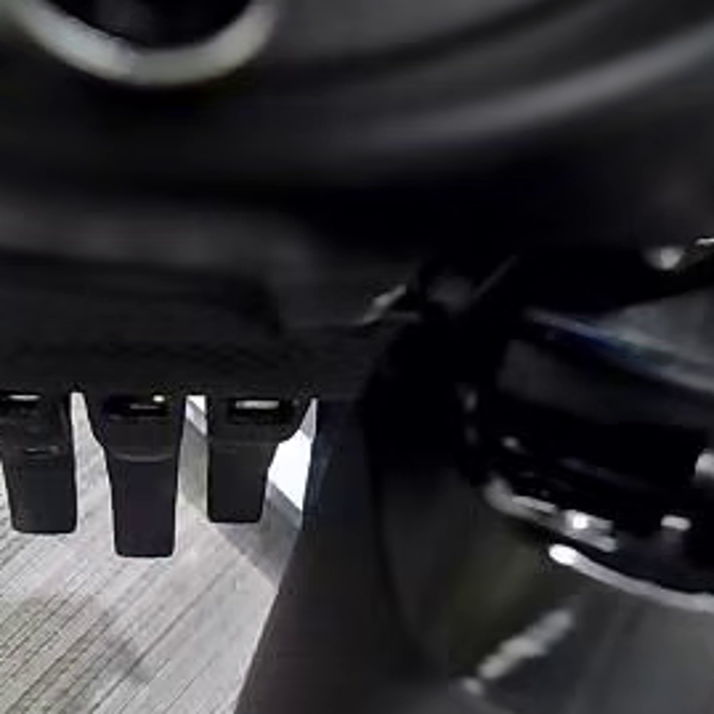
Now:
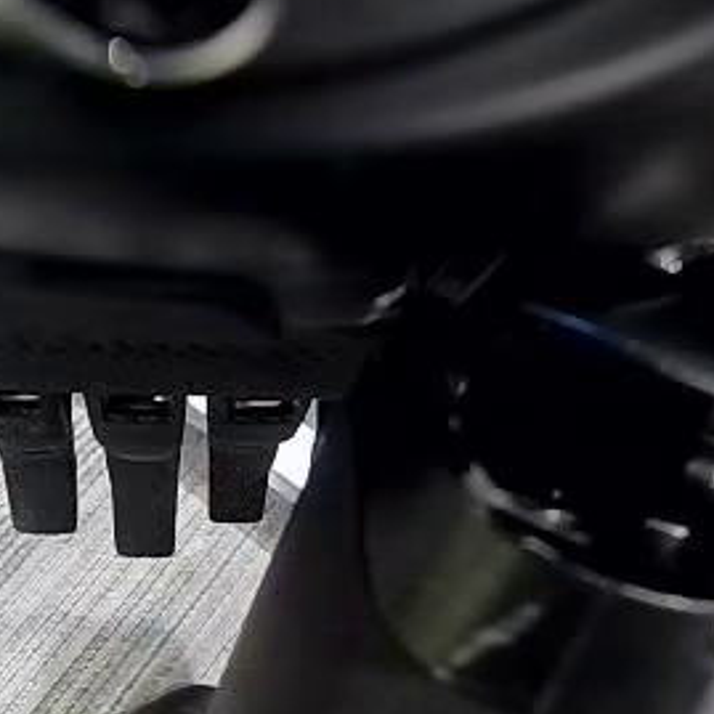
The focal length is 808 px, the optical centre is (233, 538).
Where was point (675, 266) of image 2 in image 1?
on the gripper
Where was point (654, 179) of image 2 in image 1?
on the gripper
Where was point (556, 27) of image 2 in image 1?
on the gripper
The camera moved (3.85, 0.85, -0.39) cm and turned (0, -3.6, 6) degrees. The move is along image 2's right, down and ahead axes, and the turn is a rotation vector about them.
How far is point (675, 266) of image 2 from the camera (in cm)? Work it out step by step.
In image 1: it moves with the camera, so can't triangulate
Estimated depth ≈ 6.6 cm
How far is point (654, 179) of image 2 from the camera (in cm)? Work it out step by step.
In image 1: it moves with the camera, so can't triangulate
Estimated depth ≈ 5.7 cm
